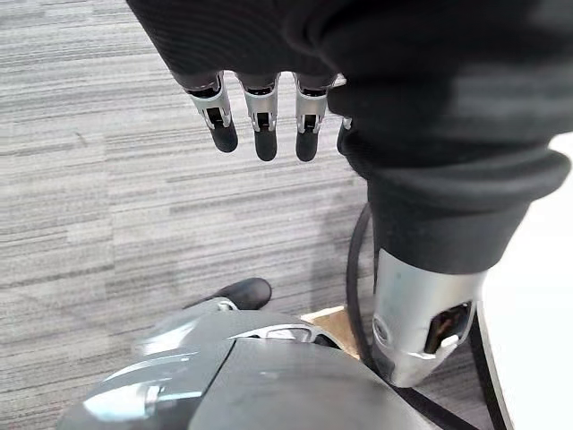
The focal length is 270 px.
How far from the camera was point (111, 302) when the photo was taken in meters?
0.530

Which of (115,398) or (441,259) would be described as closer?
(441,259)

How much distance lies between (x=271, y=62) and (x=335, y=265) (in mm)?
534

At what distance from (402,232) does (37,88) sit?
2.841ft

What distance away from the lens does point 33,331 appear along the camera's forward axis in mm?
506

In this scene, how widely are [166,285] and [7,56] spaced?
0.660 metres

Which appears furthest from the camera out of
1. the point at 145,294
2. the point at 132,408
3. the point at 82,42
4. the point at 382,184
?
the point at 82,42

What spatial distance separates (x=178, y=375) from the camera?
0.148 meters

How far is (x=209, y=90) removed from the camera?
12.6 cm

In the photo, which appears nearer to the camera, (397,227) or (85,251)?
(397,227)

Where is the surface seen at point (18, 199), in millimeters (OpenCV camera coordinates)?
(-563, -49, 549)

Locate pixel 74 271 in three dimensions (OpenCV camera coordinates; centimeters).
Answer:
(-43.2, 9.5, 53.4)

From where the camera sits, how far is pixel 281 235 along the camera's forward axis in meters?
0.593

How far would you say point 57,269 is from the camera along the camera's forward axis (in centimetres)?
53.2

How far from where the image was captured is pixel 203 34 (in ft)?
0.246

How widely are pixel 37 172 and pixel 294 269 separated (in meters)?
0.575

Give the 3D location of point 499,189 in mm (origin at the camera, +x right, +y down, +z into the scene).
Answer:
(41, -7, 54)

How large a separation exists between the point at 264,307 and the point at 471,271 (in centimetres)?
52.7

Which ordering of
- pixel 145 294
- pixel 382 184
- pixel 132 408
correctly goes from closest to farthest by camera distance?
pixel 382 184 → pixel 132 408 → pixel 145 294

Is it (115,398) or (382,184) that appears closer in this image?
(382,184)

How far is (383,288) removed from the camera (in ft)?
0.269

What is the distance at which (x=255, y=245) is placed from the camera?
0.582m
